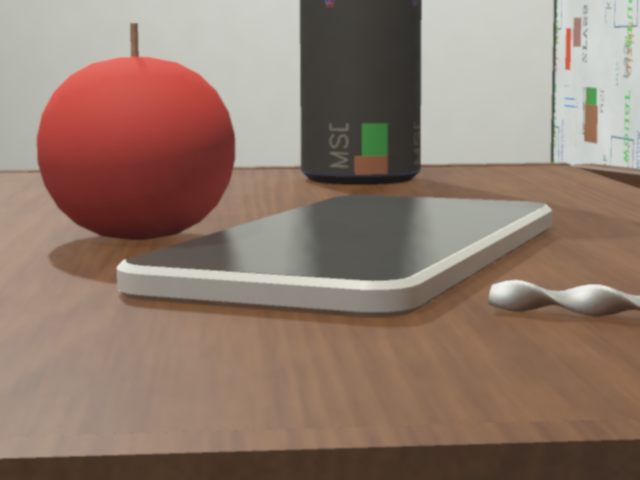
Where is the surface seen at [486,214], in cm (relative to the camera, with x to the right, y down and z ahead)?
(5.0, -0.8, 39.3)

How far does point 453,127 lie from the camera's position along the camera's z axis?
3.431 m

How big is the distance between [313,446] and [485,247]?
0.157 metres

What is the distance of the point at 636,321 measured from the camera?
27.9 cm

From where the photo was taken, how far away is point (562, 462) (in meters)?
0.194

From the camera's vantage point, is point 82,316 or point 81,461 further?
point 82,316

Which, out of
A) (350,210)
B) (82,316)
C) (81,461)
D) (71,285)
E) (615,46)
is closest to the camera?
(81,461)

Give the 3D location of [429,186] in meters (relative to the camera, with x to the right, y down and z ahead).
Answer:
(0.046, -0.023, 0.547)

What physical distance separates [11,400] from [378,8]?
1.152 feet

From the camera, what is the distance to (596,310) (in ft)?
0.929

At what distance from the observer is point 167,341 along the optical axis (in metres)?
0.263

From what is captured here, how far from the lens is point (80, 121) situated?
0.373 m

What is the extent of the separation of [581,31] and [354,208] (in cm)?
58.1

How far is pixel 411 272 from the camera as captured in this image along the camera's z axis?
0.294m

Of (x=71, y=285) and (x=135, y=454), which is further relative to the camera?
(x=71, y=285)

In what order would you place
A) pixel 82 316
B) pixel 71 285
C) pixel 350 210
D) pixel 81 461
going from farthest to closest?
pixel 350 210 > pixel 71 285 > pixel 82 316 > pixel 81 461

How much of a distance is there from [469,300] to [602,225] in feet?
0.452

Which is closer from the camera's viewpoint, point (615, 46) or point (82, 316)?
point (82, 316)

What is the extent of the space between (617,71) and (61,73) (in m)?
3.283

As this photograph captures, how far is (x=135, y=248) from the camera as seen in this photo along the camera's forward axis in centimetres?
38.4

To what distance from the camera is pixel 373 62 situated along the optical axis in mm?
542

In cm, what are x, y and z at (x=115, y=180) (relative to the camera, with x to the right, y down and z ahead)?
(-5.9, -1.7, 37.2)

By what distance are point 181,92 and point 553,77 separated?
2.194ft
